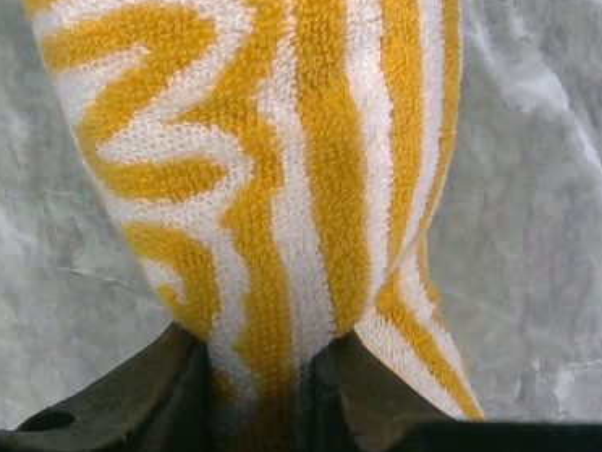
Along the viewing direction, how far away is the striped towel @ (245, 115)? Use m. 0.10
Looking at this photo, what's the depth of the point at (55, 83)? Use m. 0.11
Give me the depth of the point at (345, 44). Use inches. 4
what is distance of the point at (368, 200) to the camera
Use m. 0.11
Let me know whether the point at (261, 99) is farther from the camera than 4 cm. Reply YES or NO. YES
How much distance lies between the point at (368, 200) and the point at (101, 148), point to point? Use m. 0.05
